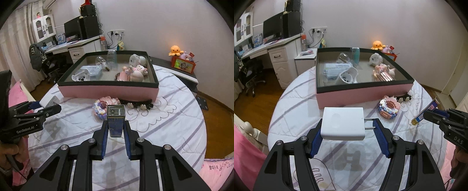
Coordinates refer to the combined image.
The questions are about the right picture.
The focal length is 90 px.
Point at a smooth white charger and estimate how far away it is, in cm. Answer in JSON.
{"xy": [343, 123], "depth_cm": 9.6}
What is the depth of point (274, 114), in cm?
15.6
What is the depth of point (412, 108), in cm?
21.9
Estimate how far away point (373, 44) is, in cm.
109.3
